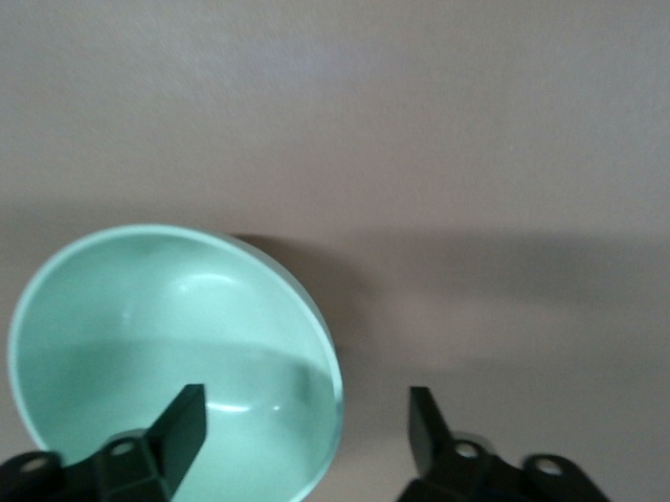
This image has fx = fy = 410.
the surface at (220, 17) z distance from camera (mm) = 178
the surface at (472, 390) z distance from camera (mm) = 208
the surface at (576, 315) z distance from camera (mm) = 193
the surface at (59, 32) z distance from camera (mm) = 186
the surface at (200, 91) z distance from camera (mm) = 186
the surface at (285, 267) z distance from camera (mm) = 202
